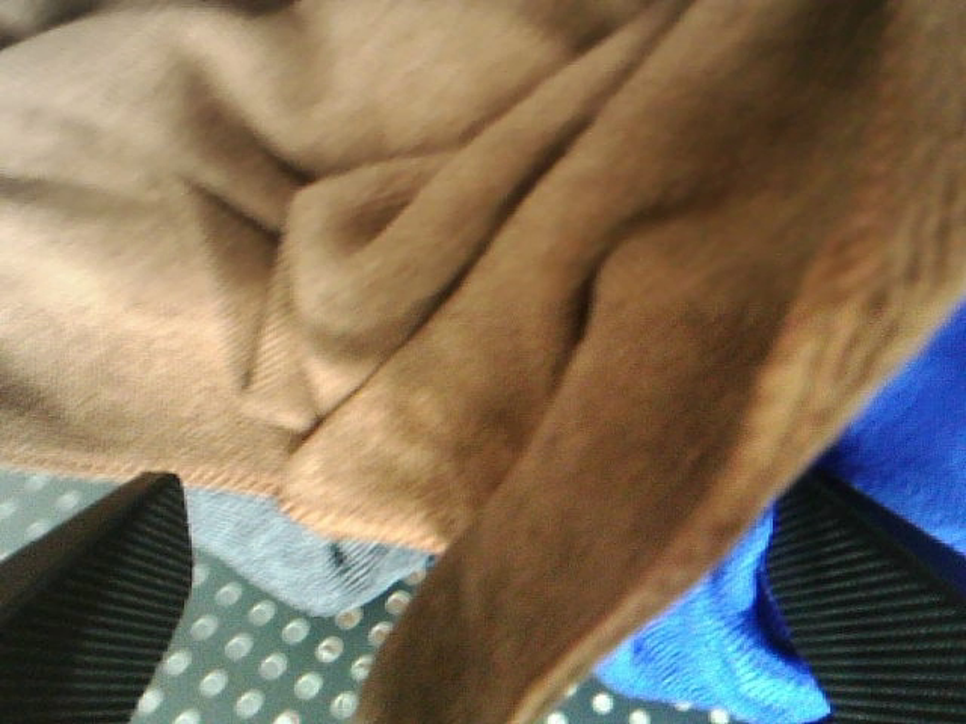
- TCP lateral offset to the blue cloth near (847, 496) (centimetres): right by 5.2
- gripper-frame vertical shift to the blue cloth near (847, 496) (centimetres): up by 1.3
